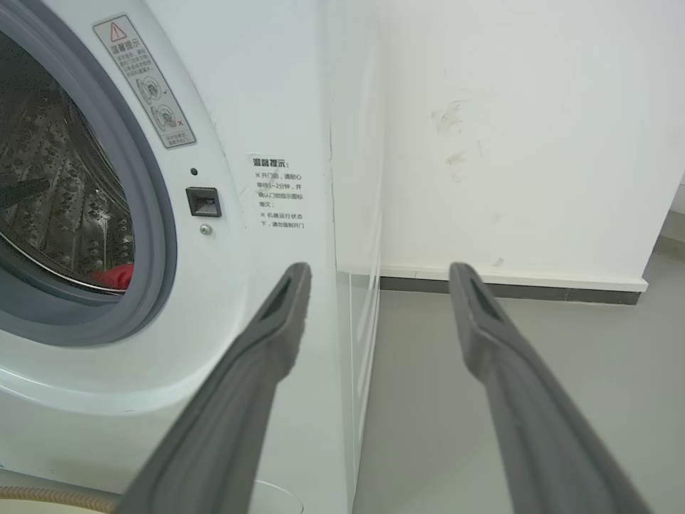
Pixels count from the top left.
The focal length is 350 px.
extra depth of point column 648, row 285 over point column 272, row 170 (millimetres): 721
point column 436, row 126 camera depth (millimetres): 767
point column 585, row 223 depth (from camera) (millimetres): 797
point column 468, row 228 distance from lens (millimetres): 862
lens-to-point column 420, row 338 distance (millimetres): 825
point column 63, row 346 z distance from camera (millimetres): 390
